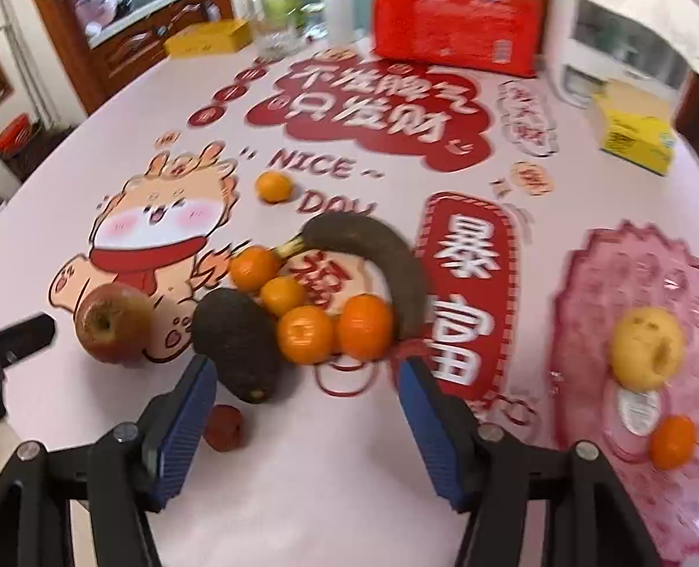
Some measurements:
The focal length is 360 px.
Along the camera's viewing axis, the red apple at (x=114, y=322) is 214mm out.
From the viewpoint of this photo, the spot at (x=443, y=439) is 81mm away.
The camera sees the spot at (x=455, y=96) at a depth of 446mm.
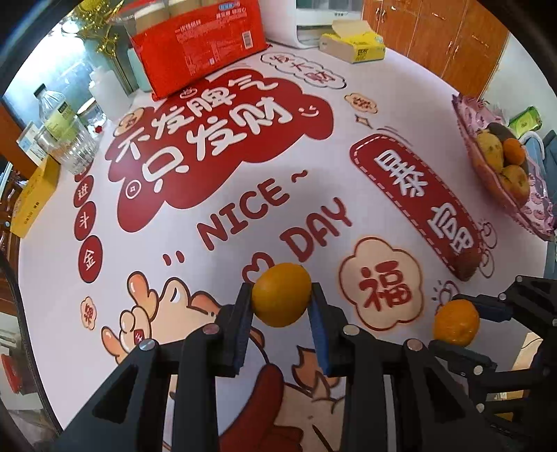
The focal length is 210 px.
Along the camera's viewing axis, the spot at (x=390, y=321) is 156mm out.
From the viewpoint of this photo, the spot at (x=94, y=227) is 204mm away.
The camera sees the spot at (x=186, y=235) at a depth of 193mm.
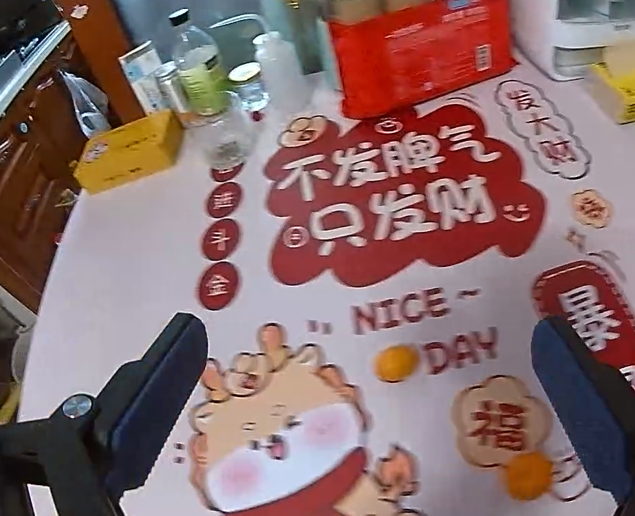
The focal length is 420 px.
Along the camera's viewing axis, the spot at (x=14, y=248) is 1189mm out.
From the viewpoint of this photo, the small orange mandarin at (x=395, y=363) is 352mm away.
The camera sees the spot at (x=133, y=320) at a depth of 475mm.
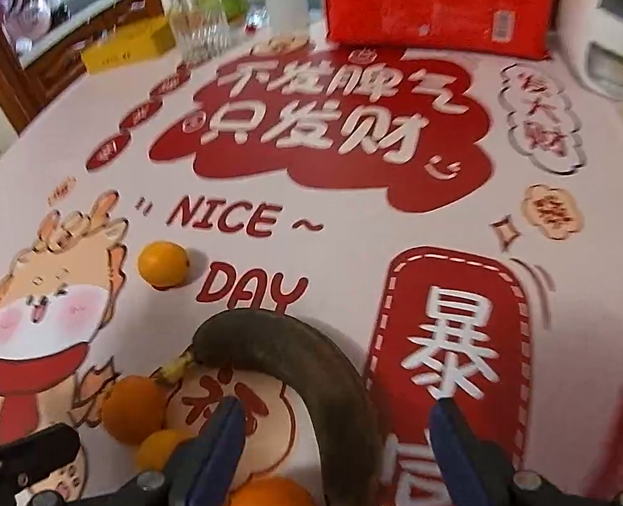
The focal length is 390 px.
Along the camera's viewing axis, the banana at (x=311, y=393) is 172mm out.
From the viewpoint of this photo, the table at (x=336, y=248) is 251mm away.
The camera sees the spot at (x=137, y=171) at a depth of 341mm.
